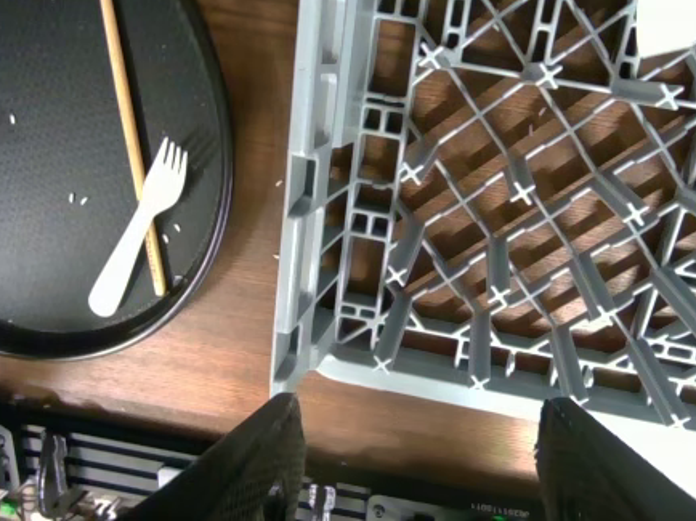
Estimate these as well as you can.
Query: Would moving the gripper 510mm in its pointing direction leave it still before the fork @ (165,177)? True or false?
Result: False
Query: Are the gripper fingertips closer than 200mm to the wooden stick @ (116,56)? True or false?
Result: False
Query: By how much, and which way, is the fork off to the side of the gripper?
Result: 176mm left
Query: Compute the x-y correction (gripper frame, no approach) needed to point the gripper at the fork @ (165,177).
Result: 176mm left, then 42mm down
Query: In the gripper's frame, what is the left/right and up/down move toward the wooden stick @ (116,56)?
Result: 201mm left, then 35mm up
